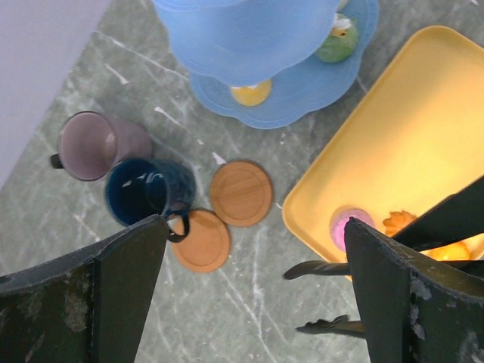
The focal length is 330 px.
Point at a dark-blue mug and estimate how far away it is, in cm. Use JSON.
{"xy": [150, 187], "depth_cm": 47.5}
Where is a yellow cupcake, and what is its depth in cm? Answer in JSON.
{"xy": [250, 94], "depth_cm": 41.6}
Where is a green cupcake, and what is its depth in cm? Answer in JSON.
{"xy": [335, 51], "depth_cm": 38.8}
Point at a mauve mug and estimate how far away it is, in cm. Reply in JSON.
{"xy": [101, 140], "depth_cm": 46.7}
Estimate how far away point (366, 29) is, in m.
0.39
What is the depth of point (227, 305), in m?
0.47
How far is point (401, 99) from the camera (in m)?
0.40
